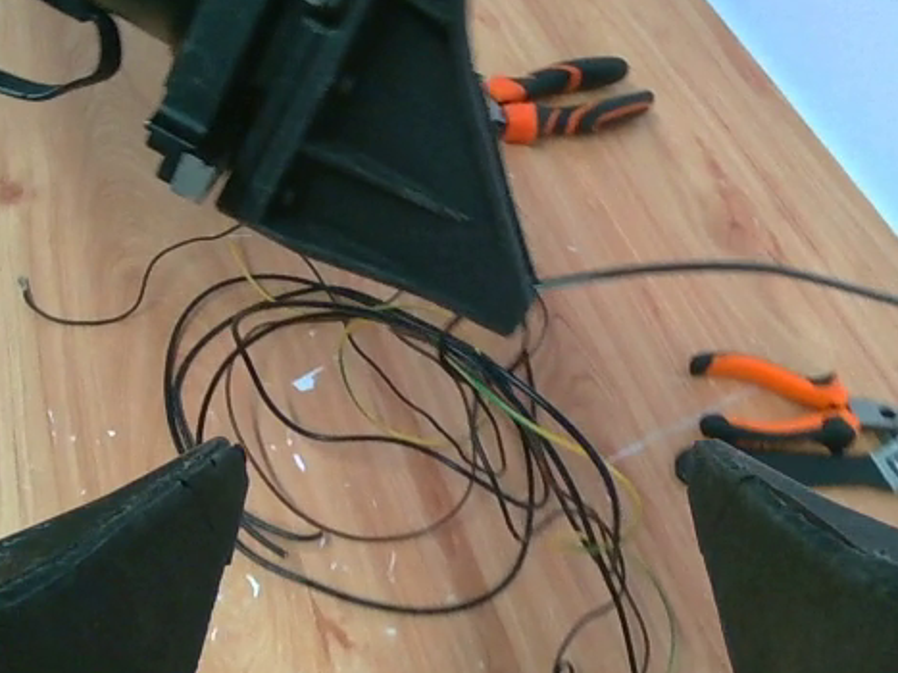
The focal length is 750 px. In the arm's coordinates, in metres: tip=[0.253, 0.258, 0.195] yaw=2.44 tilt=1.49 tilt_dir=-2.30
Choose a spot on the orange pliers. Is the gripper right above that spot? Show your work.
Orange pliers: pixel (841, 416)
Going straight down, the gripper lands at: (315, 665)
Offset right in the picture: about 0.269 m
Offset up in the picture: about 0.143 m
Picture right, in the arm's axes = (cos(yaw), sin(yaw)) = (cos(2.44), sin(2.44)) = (-0.764, 0.645)
Picture up, in the arm's axes = (-sin(yaw), cos(yaw)) = (-0.645, -0.764)
Move = offset right * picture right + offset up * picture up = 0.269 * (-0.764, 0.645) + 0.143 * (-0.645, -0.764) = (-0.298, 0.064) m
Goal = tip + move = (0.253, 0.258) + (-0.298, 0.064) = (-0.045, 0.322) m
Length of the move = sqrt((-0.298)^2 + 0.064^2) = 0.305 m
Lined up (within 0.02 m)? 0.305 >= 0.02, so no
